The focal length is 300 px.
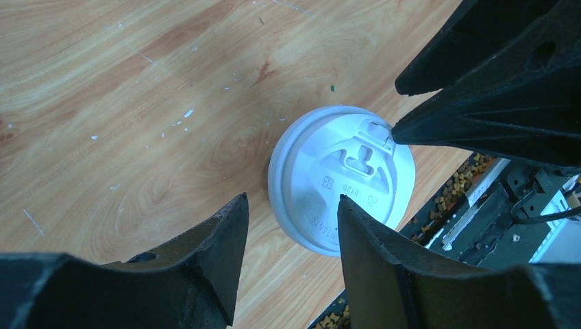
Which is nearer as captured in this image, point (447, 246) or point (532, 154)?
point (532, 154)

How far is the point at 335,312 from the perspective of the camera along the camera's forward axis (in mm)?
294

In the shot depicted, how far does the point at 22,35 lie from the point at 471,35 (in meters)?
0.287

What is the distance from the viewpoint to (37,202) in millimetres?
208

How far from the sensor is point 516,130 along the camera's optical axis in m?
0.135

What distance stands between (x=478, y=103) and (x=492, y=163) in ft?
0.929

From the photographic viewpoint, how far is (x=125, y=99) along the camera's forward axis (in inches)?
8.96

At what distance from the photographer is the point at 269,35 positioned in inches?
10.45

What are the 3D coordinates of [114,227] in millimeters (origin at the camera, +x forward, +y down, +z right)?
(222, 46, -138)

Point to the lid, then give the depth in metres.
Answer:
(342, 178), 0.163 metres

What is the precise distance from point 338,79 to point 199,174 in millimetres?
156

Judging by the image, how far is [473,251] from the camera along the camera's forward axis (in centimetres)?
32.9

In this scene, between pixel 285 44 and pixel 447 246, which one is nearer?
pixel 285 44

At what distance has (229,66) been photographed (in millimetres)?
253

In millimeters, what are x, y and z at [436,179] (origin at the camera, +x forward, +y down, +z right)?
(317, 13, 150)

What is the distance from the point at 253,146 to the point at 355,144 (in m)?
0.118

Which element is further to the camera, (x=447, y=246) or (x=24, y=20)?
(x=447, y=246)

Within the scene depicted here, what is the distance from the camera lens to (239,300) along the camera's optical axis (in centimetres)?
24.9
